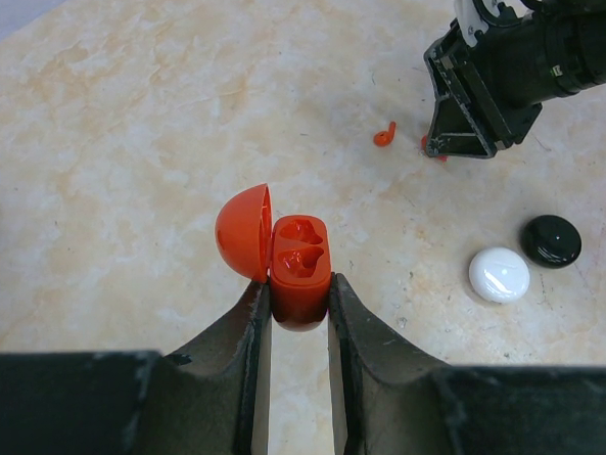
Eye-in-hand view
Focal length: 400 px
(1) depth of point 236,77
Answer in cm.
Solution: 44 cm
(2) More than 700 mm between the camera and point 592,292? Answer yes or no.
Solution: no
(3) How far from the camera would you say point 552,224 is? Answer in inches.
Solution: 14 in
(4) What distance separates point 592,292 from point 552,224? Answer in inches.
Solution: 3 in
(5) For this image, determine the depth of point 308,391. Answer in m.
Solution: 0.32 m
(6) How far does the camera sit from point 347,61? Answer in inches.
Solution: 17 in
